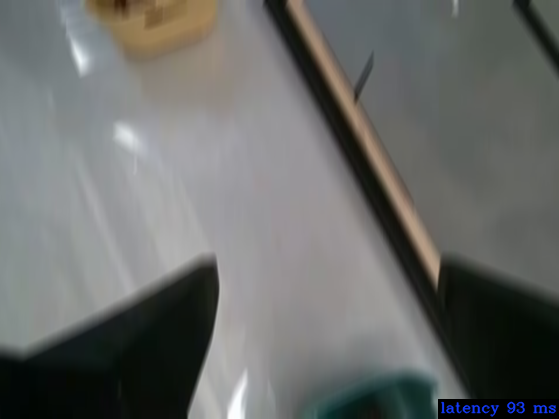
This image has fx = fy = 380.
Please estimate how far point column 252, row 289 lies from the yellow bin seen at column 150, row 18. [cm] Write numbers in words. thirty centimetres
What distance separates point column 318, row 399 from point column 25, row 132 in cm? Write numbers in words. forty-three centimetres
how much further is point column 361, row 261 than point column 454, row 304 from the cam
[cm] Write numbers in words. thirty-two centimetres
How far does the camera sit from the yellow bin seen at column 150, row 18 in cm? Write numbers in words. forty centimetres
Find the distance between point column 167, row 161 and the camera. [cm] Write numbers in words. forty-three centimetres
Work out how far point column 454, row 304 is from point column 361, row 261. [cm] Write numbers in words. thirty-two centimetres
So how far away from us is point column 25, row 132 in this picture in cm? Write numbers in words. forty-three centimetres
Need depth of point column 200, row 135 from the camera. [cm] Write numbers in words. forty-four centimetres
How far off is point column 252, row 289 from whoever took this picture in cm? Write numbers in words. forty centimetres
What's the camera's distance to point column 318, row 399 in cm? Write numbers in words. thirty-eight centimetres
